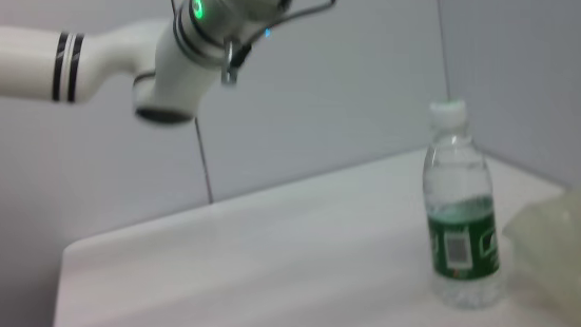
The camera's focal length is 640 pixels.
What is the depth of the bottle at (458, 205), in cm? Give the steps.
Actual size ≈ 5.7 cm
Edge pixels: (426, 209), (493, 202)
Apparent size = sqrt((493 - 426)^2 + (209 - 202)^2) = 67 px
Depth = focal length * actual size / apparent size = 640 * 5.7 / 67 = 54.4 cm
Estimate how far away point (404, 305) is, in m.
0.588
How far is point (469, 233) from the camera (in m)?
0.547
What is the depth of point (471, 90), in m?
0.966
